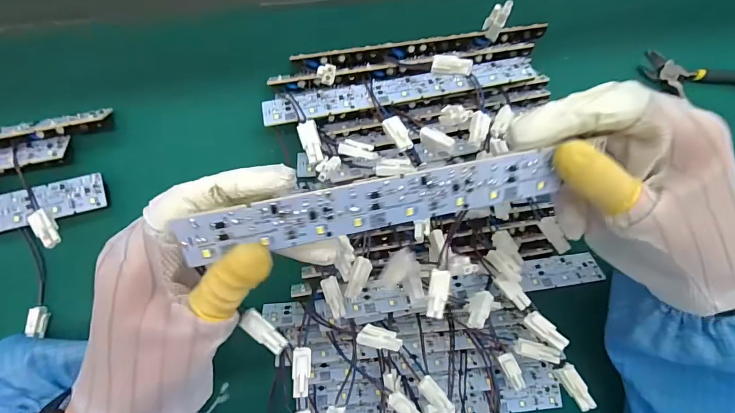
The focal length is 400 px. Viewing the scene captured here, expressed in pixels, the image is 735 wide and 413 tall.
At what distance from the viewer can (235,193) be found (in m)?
0.164

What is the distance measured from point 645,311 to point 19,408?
14.11 inches

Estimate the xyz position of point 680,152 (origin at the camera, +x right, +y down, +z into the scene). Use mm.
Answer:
(135, -23, 175)

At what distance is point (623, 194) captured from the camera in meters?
0.174

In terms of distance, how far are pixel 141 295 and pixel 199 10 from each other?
0.402 m

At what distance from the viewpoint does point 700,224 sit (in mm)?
176

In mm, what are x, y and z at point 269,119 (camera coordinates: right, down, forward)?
(-65, -57, 268)

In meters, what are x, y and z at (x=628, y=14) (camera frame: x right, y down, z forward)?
(0.478, -0.352, 0.742)

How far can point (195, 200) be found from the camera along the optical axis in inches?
6.33

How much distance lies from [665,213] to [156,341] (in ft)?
0.721

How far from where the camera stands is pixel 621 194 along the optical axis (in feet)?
0.572

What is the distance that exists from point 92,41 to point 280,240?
332 millimetres

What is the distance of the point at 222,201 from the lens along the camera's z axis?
16.5cm

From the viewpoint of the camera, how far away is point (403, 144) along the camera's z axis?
0.236 meters

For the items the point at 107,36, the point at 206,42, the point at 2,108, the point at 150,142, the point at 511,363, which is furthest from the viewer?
the point at 206,42

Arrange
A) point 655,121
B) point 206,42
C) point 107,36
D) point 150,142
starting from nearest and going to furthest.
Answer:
1. point 655,121
2. point 107,36
3. point 150,142
4. point 206,42

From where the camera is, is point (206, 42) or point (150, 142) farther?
point (206, 42)

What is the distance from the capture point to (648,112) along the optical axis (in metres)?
0.171

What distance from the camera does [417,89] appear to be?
28.2 centimetres

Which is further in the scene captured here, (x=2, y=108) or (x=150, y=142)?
(x=150, y=142)

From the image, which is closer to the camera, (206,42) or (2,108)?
(2,108)

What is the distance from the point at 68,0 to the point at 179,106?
0.127 metres

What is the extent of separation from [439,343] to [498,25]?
21.1 cm
